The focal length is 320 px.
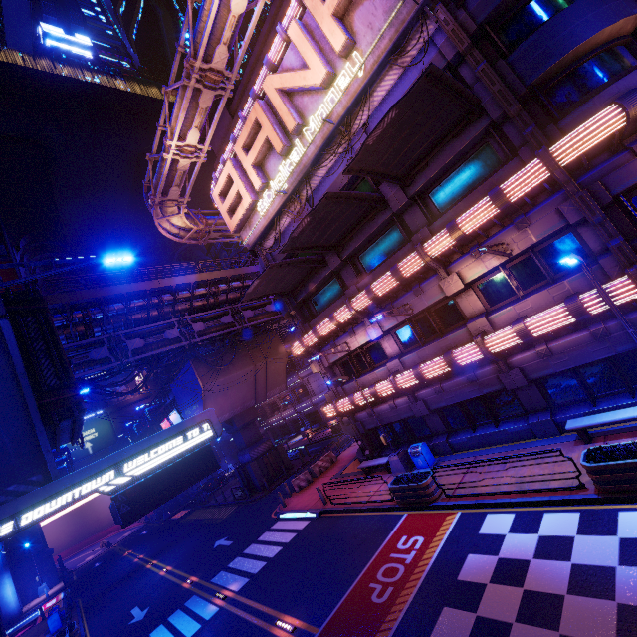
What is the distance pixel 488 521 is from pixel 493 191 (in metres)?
11.4

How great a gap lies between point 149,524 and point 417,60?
6222cm

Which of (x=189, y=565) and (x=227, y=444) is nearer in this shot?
(x=189, y=565)

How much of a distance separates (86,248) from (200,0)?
76339 millimetres

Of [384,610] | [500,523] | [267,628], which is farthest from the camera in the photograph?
[267,628]

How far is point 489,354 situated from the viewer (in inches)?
516

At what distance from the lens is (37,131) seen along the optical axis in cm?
5631

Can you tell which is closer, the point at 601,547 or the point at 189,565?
the point at 601,547

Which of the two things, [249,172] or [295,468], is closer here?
[249,172]

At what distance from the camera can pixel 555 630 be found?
21.0ft

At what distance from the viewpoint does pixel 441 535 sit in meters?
11.0

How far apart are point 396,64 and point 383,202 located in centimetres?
542

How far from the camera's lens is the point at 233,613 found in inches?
516

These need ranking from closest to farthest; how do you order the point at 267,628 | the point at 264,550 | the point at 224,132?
the point at 267,628, the point at 264,550, the point at 224,132

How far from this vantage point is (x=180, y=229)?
2928 centimetres

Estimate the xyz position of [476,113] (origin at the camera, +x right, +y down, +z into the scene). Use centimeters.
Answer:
(590, -765, 1191)

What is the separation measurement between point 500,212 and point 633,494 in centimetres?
941

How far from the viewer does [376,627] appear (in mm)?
8742

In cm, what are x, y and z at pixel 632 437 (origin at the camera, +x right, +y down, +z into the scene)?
(1021, 387, 1036)

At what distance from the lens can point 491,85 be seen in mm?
11359

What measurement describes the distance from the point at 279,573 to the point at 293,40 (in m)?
24.4

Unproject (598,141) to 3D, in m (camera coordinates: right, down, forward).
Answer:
(8.65, -5.46, 9.84)

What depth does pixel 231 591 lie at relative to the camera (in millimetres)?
14945
